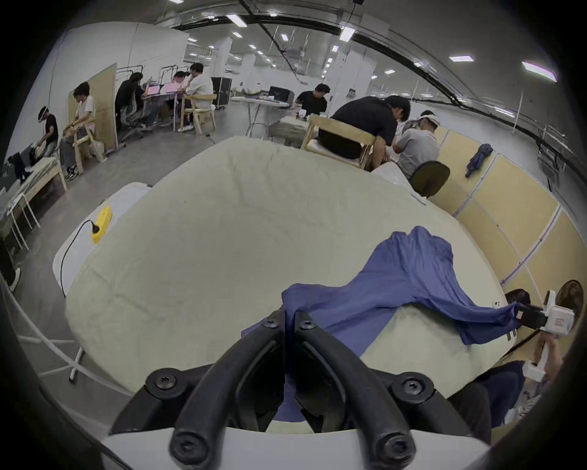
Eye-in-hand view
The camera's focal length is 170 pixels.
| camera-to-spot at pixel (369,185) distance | 0.82 meters |
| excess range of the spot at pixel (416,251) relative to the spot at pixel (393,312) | 0.19 meters |
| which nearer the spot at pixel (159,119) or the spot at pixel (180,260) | the spot at pixel (180,260) |
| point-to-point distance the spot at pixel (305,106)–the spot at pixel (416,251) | 3.04 meters |
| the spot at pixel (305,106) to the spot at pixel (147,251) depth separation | 2.20 meters |
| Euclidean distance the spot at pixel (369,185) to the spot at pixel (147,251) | 0.93 meters |
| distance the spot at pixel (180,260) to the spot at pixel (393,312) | 0.45 meters |
